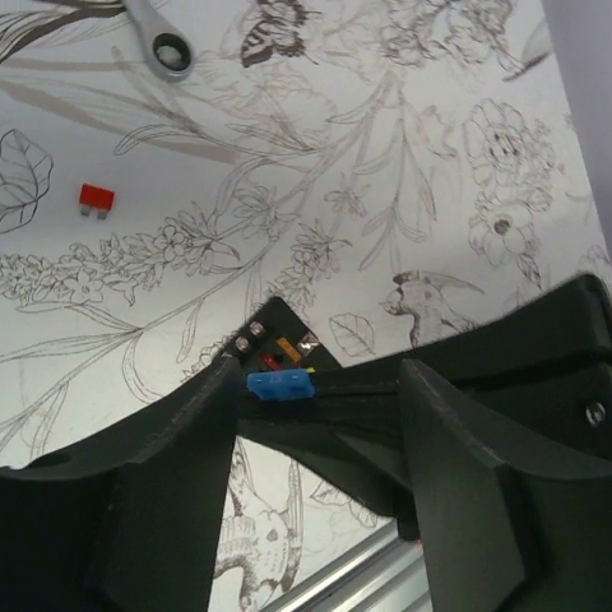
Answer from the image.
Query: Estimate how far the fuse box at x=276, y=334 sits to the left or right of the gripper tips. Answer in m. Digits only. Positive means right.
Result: -0.028
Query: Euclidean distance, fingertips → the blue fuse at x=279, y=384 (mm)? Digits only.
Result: 12
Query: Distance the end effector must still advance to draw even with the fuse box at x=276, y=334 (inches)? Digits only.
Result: 5.0
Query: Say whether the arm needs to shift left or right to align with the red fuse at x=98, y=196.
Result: left
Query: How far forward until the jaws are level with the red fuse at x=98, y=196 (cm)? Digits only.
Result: 17.1
